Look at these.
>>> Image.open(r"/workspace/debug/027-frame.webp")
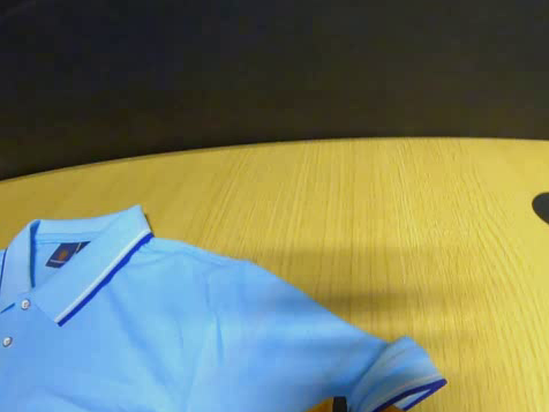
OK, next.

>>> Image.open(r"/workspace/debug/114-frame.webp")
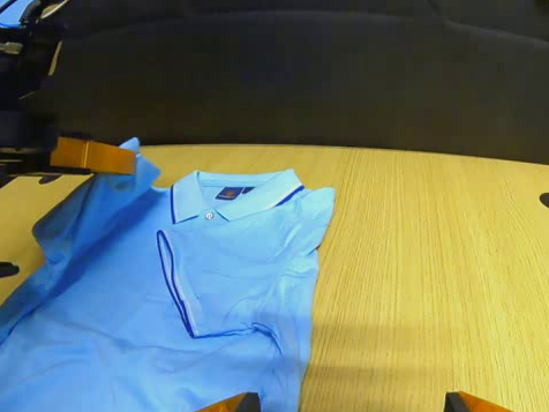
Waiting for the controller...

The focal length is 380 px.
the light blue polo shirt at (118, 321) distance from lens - 29.7 cm
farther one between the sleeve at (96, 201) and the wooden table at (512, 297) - the sleeve
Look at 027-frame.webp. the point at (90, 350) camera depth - 20.4 cm
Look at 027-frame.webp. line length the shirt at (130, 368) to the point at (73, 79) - 31.9 cm
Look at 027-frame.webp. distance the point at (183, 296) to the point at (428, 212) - 18.7 cm
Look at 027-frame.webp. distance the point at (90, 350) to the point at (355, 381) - 16.9 cm
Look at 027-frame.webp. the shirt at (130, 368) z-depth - 18.9 cm
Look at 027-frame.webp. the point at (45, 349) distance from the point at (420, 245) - 27.9 cm
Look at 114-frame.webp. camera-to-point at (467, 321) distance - 24.6 cm
